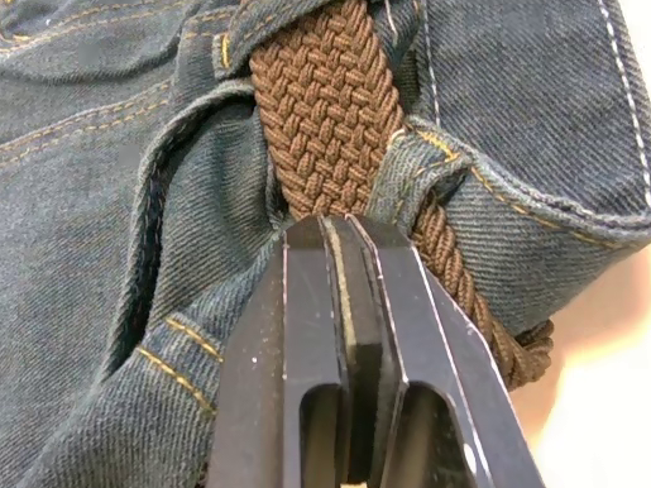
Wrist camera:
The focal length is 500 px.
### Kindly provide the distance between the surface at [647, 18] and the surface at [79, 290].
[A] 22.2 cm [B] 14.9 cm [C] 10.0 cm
B

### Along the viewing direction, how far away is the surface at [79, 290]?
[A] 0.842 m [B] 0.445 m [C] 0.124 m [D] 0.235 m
C

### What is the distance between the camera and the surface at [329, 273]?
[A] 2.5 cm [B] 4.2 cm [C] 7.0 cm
C

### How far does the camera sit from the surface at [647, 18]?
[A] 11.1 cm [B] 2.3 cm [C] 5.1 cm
A

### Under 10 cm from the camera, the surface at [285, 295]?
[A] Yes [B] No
A

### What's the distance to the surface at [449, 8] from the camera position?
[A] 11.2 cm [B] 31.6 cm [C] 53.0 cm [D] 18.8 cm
A

